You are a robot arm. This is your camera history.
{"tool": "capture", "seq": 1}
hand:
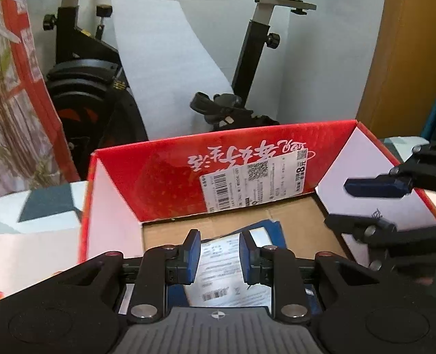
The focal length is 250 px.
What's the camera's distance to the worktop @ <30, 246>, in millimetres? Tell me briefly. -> Estimated at 284 millimetres.
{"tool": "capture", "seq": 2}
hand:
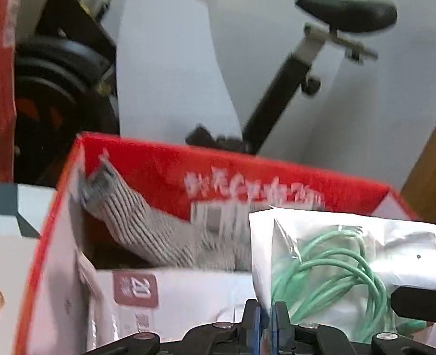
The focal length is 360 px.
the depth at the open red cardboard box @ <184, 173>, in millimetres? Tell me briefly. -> Estimated at 306 millimetres.
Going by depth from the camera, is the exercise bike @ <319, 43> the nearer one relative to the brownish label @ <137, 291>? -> No
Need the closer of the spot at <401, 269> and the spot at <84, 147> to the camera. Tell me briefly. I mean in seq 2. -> Pretty sure it's the spot at <401, 269>.
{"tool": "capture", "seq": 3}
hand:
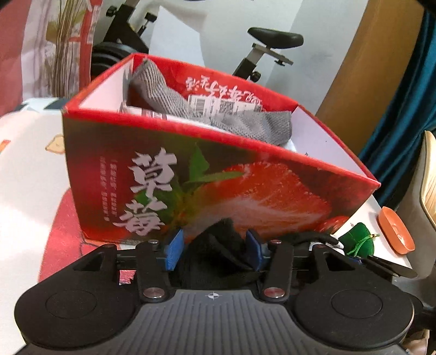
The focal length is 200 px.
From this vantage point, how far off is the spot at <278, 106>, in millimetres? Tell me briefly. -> 343 millimetres from the camera.
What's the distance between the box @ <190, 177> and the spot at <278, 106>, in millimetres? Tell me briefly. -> Best guess: 286 millimetres.
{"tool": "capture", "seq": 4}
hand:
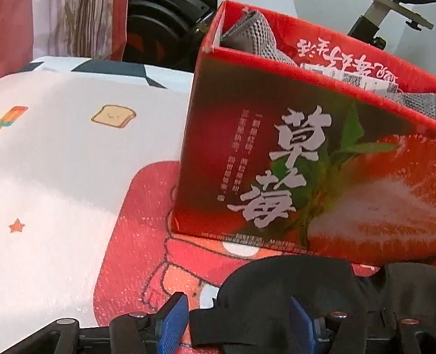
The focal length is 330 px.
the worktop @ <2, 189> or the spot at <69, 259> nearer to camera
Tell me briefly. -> The spot at <69, 259> is closer to the camera.
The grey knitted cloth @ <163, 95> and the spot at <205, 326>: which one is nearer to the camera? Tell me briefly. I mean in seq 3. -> The spot at <205, 326> is the nearer one.
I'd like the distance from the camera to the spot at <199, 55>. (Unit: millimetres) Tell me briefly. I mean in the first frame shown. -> The spot at <199, 55> sits about 800 millimetres away.
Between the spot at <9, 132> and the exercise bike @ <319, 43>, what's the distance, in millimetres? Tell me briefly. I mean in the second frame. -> They're about 742 millimetres apart.
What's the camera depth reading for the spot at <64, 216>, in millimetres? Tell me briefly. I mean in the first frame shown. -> Somewhere near 329 millimetres.
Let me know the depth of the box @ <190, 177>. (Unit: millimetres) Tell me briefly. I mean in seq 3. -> About 131 millimetres.
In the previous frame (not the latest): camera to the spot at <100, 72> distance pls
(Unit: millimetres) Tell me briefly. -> 677 millimetres from the camera.
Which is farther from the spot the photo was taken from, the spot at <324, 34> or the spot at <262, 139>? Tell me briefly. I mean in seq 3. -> The spot at <324, 34> is further away.
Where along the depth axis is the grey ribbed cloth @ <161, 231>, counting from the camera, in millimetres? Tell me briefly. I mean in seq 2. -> Roughly 266 millimetres.
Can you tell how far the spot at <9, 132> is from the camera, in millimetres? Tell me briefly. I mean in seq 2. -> Approximately 688 millimetres.
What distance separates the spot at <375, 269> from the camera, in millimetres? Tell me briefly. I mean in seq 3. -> Approximately 169 millimetres.
